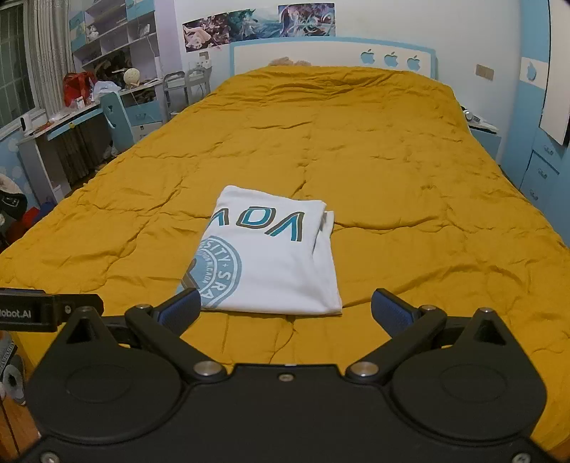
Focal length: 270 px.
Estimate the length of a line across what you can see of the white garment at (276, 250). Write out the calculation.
Physical size ~ 22.3 cm
Opposite edges: (198, 246), (331, 254)
Size in the image = sqrt((331 - 198)**2 + (254 - 246)**2) = 133 px
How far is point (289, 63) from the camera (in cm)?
153.4
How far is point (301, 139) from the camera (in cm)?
85.1
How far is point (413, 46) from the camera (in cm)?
127.3
